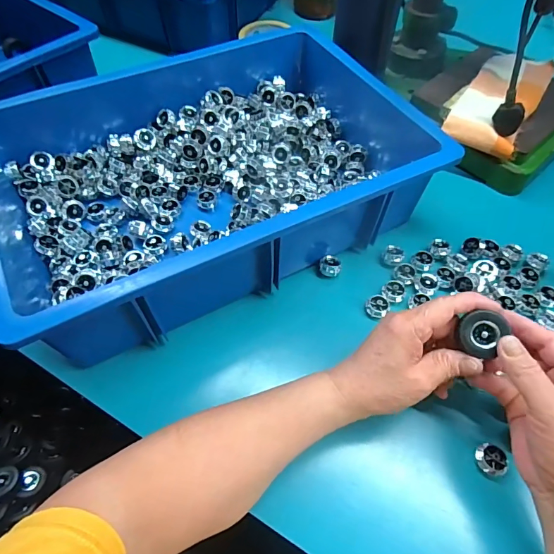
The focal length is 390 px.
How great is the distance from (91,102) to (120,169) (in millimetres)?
99

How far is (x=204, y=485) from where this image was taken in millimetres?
281

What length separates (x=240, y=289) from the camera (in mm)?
408

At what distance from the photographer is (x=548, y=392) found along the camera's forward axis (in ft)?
0.859

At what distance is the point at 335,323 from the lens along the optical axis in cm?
45.9

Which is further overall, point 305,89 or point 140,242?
point 305,89

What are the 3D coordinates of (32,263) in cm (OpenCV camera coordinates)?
(-26.3, -1.4, 42.6)

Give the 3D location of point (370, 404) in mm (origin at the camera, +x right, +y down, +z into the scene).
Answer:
(72, 98, 299)

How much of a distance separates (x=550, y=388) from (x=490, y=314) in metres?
0.064

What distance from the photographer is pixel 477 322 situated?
30.4 centimetres

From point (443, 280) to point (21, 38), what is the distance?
752mm

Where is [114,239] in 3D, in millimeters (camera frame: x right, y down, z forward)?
(-178, -41, 435)

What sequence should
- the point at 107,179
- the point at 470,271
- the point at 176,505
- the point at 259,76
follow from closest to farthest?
1. the point at 176,505
2. the point at 470,271
3. the point at 107,179
4. the point at 259,76

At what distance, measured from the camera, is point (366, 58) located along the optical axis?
535 mm

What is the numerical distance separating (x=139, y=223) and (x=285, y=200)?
168 millimetres

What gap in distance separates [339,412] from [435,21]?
23.94 inches

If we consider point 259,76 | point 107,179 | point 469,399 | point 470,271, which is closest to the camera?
point 469,399

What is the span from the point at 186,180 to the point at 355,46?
0.291m

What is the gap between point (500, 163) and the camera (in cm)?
51.0

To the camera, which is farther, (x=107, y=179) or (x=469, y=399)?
(x=107, y=179)

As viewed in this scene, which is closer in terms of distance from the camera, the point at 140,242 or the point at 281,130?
the point at 140,242

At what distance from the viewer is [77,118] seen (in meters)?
0.510

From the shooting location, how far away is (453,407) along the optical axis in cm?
36.7
